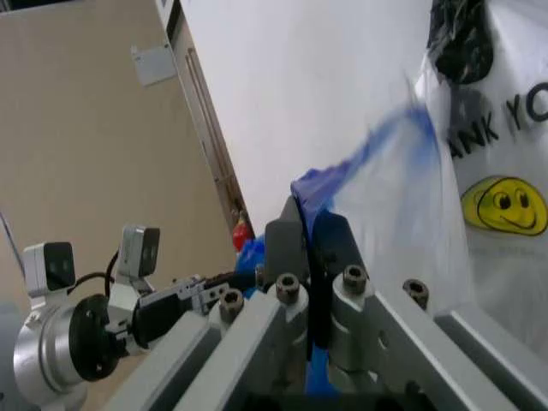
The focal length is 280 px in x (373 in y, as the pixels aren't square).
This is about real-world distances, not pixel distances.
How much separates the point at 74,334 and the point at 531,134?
0.526m

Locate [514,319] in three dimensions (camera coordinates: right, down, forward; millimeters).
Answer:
(359, 123, 401)

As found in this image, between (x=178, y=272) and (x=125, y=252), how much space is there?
77.84 inches

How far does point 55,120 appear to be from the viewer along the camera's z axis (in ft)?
6.124

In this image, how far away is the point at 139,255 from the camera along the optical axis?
29.2 centimetres

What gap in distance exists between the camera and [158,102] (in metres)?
2.166

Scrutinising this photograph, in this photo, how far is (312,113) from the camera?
0.642 meters

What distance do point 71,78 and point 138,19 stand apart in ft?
1.949

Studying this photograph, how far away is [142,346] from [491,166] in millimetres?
468

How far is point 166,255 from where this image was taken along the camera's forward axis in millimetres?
2139

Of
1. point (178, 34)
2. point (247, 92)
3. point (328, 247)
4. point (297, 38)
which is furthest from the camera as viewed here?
point (178, 34)

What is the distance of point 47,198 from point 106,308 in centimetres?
203.3

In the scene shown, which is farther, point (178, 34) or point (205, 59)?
point (178, 34)

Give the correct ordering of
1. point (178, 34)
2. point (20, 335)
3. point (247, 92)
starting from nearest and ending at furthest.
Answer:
point (20, 335)
point (247, 92)
point (178, 34)

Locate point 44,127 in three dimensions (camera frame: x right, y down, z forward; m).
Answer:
(-1.511, -0.406, 1.839)

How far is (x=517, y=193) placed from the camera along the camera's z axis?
353 millimetres

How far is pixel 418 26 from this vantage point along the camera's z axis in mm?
423

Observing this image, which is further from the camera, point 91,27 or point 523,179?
point 91,27

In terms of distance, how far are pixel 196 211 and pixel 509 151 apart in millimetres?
2118

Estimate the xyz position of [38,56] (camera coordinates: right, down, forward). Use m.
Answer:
(-1.561, -0.765, 1.844)

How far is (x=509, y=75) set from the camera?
12.71 inches

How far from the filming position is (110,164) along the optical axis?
1.996m

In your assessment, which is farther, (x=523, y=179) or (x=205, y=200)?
(x=205, y=200)
